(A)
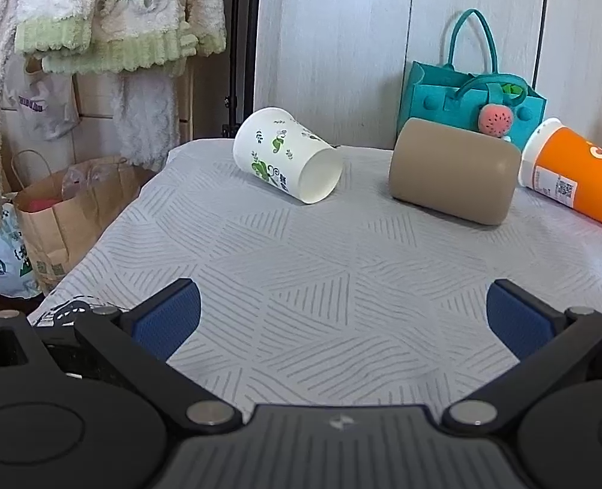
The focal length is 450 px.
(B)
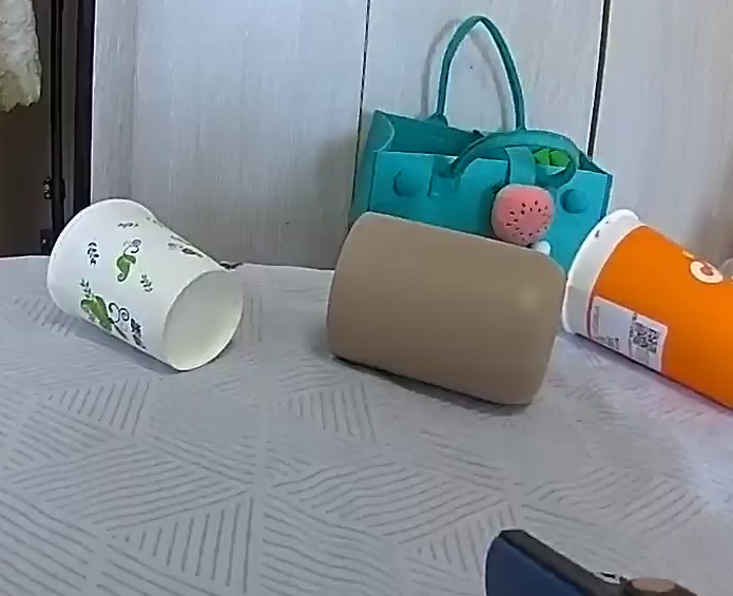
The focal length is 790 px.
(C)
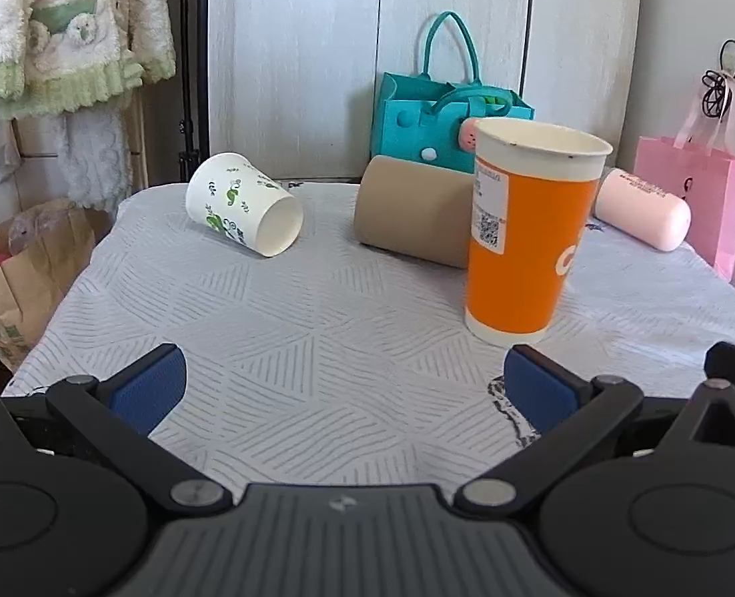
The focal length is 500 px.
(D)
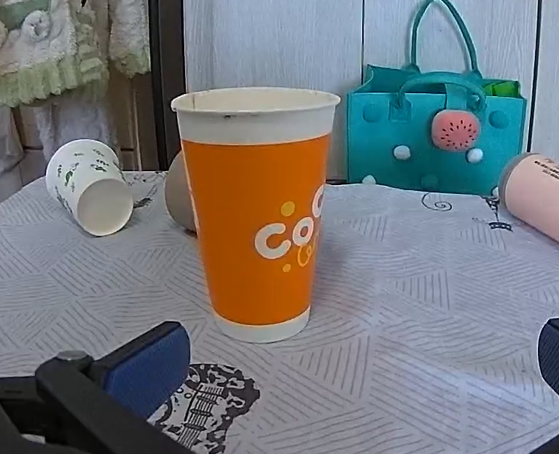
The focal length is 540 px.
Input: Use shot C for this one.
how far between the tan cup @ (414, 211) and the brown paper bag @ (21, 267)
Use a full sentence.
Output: The distance separating the tan cup @ (414, 211) and the brown paper bag @ (21, 267) is roughly 0.803 metres.
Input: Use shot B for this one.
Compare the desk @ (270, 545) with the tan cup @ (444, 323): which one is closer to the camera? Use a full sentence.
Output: Of the desk @ (270, 545) and the tan cup @ (444, 323), the shallower in depth is the desk.
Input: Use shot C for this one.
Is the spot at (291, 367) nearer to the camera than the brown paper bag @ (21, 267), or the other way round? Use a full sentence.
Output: The nearer to the camera, of the brown paper bag @ (21, 267) and the spot at (291, 367), is the spot at (291, 367).
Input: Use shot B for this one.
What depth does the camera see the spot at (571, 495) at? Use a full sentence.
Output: The spot at (571, 495) has a depth from the camera of 0.312 metres.
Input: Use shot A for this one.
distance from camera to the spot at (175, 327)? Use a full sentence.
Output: The range from the camera to the spot at (175, 327) is 0.128 metres.
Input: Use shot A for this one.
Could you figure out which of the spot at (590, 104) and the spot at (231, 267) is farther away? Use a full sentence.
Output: For the spot at (590, 104) versus the spot at (231, 267), the deeper object is the spot at (590, 104).
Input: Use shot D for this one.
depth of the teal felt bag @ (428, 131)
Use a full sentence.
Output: The distance from the camera to the teal felt bag @ (428, 131) is 0.844 metres.
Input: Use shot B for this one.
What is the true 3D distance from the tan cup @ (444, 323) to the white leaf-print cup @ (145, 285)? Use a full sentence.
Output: Going straight from the tan cup @ (444, 323) to the white leaf-print cup @ (145, 285) covers 0.139 metres.
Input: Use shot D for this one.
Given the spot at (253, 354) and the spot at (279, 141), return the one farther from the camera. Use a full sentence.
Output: Measured from the camera, the farther of the spot at (253, 354) and the spot at (279, 141) is the spot at (253, 354).
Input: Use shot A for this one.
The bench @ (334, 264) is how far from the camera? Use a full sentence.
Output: Along the camera's viewing axis, the bench @ (334, 264) is 0.305 metres out.
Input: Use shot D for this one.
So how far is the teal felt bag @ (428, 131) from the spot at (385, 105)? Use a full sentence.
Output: The segment joining the teal felt bag @ (428, 131) and the spot at (385, 105) has a length of 0.082 metres.
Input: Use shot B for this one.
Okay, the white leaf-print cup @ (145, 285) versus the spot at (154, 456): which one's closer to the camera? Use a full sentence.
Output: Of the white leaf-print cup @ (145, 285) and the spot at (154, 456), the one in front from the camera's view is the spot at (154, 456).
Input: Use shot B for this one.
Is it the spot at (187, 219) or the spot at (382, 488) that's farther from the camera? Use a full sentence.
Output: Of the spot at (187, 219) and the spot at (382, 488), the camera is farther from the spot at (187, 219).
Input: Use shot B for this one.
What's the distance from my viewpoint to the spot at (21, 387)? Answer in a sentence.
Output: The camera's distance to the spot at (21, 387) comes out to 0.325 metres.
